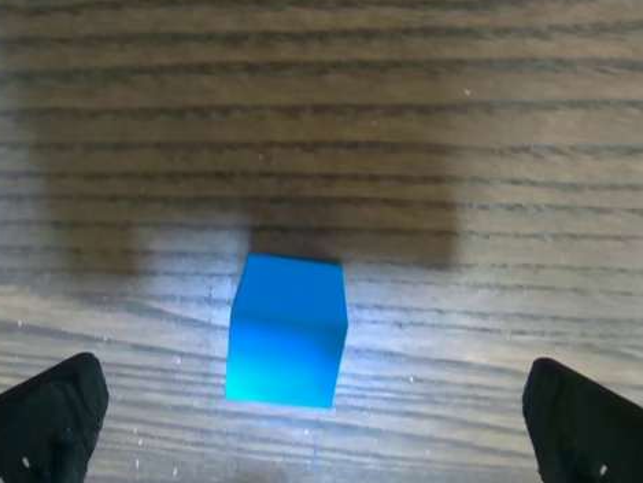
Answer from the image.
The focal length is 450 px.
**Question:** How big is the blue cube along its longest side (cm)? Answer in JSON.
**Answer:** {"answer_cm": 3.6}

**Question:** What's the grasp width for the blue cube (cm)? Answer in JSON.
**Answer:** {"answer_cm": 2.5}

